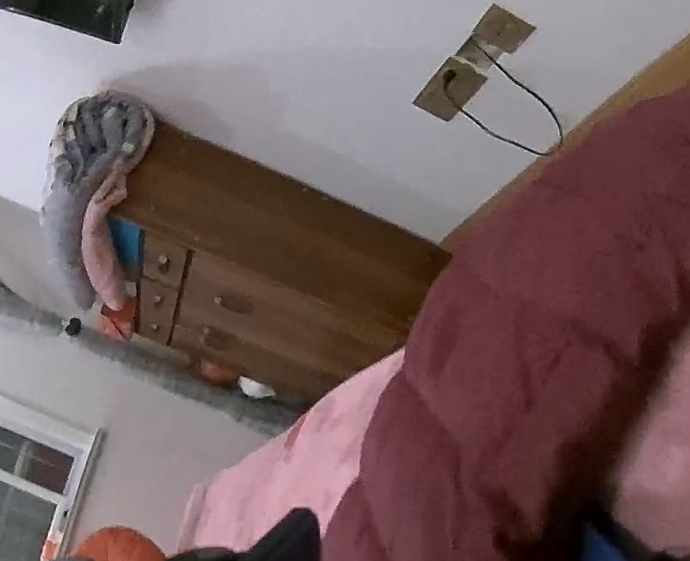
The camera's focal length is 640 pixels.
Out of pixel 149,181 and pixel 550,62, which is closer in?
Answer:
It looks like pixel 550,62 is nearer.
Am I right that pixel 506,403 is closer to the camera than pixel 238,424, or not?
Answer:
Yes.
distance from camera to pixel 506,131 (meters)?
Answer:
Approximately 1.2 m.
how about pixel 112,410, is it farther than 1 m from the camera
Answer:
Yes.
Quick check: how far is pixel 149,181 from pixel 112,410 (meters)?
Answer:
1.1 m or so.
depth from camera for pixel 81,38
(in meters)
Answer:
1.3 m, roughly.
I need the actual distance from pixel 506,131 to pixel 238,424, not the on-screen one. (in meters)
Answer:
Around 1.6 m.
